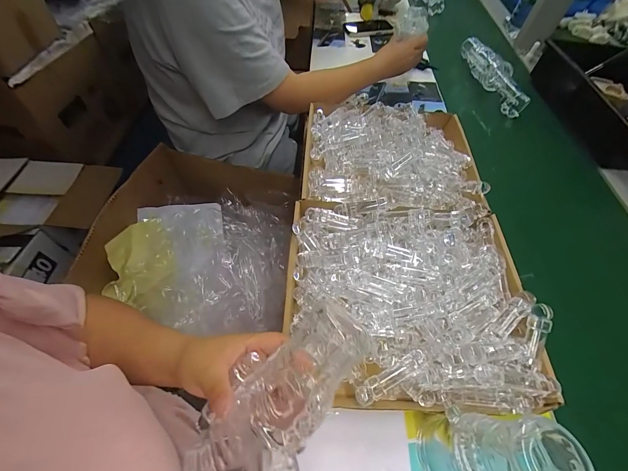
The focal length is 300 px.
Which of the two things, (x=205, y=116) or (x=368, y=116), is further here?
(x=205, y=116)

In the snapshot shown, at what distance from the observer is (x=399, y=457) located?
340mm

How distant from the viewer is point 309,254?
421mm

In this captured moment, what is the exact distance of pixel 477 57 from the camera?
32.19 inches

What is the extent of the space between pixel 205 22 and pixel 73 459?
0.73m

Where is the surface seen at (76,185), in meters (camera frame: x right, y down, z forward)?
(-0.981, -0.207, 1.247)

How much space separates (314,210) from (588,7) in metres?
1.43

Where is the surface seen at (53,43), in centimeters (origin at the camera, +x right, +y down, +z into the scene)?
(-104.7, -77.4, 121.6)

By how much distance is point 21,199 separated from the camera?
1210mm

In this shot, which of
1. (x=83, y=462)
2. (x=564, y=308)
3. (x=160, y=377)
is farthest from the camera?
(x=564, y=308)

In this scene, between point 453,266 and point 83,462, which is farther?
point 453,266

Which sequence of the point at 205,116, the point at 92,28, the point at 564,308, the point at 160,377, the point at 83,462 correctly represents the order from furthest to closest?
the point at 92,28, the point at 205,116, the point at 564,308, the point at 160,377, the point at 83,462

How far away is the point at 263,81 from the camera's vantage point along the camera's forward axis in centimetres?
57.8

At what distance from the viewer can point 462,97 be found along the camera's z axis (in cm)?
85.5

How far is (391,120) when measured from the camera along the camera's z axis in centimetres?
59.6

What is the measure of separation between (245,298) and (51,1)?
1773 millimetres

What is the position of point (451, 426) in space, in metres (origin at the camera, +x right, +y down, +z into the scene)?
(0.135, 0.188, 0.297)

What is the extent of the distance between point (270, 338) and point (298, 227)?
17.2 centimetres

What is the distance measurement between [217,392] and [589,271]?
63.0cm

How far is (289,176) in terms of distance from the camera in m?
0.73

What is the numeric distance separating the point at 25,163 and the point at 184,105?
1.08 metres

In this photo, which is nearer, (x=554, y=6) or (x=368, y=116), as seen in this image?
(x=368, y=116)

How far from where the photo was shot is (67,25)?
1.29 m
